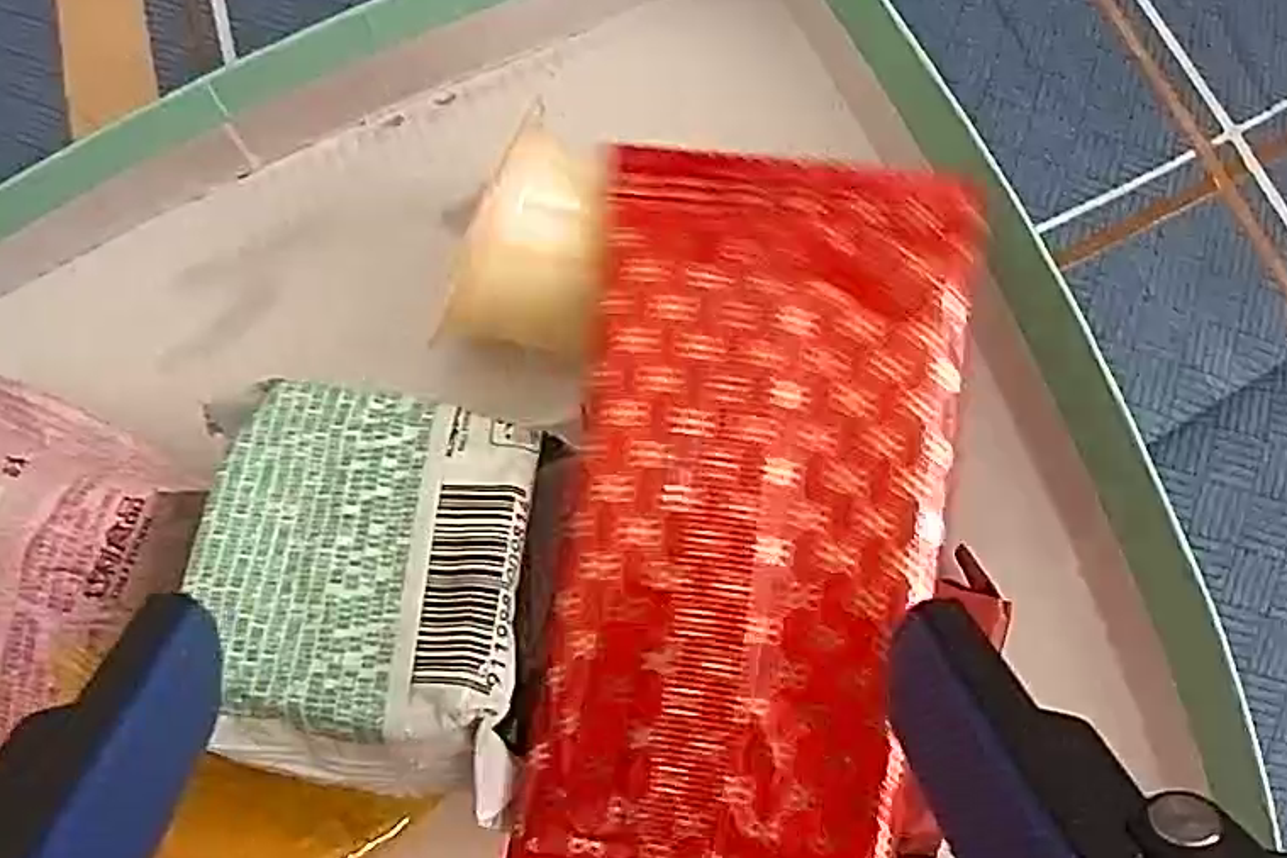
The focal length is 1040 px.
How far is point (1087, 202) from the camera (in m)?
0.188
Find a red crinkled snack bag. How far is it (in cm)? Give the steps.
Pixel: (784, 311)
Opposite edges: (570, 532), (932, 572)
Size in pixels = sqrt((932 - 570)^2 + (572 - 532)^2) = 364 px
Real size ≈ 5.2 cm
Depth = focal length * real size / size in pixels = 1040 * 5.2 / 364 = 14.9 cm
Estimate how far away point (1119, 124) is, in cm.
19.2
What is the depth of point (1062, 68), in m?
0.199
